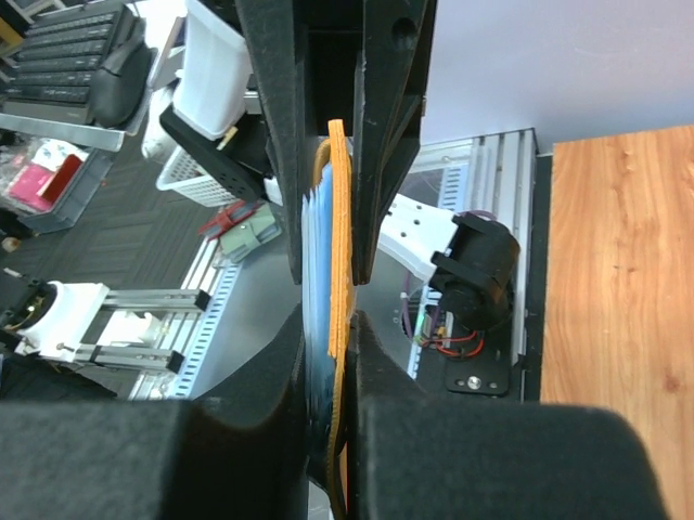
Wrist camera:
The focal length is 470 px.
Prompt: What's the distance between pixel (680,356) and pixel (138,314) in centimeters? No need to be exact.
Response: Approximately 81 cm.

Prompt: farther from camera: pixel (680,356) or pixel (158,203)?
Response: Pixel (158,203) is the more distant one.

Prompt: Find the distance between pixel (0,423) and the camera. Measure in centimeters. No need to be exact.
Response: It's roughly 3 cm from the lens.

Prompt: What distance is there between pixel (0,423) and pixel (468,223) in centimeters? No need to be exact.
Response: Looks like 44 cm.

